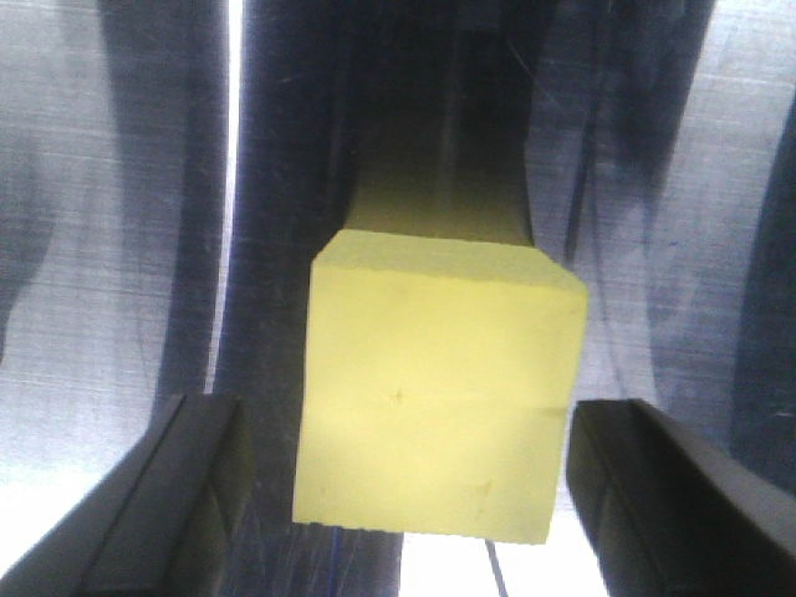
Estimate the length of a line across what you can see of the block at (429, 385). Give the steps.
True span ≈ 5.5 cm
Edge pixels: (306, 374), (567, 399)
Span in pixels = sqrt((567 - 306)^2 + (399 - 374)^2) = 262 px
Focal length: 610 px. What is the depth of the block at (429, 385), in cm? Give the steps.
Depth = focal length * true span / span in pixels = 610 * 5.5 / 262 = 12.8 cm
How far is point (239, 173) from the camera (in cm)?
18.7
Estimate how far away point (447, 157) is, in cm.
18.3
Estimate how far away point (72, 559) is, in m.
0.071
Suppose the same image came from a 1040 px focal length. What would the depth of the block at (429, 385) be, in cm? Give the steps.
Depth = focal length * true span / span in pixels = 1040 * 5.5 / 262 = 21.8 cm
